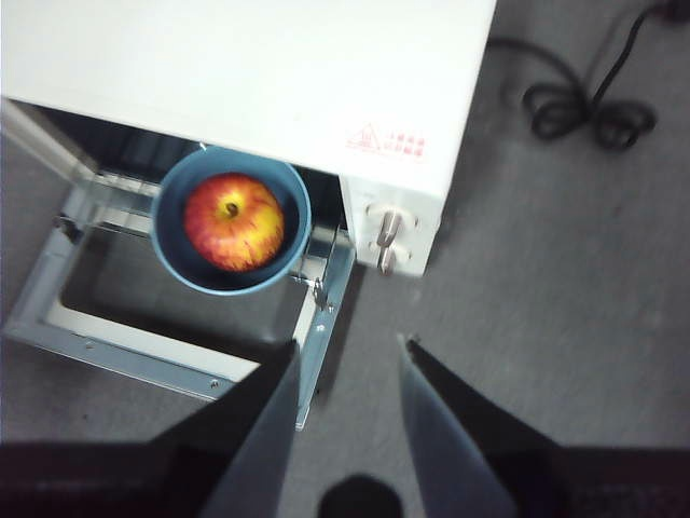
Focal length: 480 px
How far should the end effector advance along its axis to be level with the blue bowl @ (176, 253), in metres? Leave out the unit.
0.228

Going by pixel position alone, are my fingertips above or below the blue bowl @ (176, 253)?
below

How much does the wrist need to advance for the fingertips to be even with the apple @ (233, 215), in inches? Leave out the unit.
8.9

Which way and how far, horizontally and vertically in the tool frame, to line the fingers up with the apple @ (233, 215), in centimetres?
left by 8.7, then down by 2.7

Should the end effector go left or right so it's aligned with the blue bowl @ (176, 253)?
left

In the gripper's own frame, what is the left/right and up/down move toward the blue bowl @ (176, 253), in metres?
left by 0.133, then down by 0.057

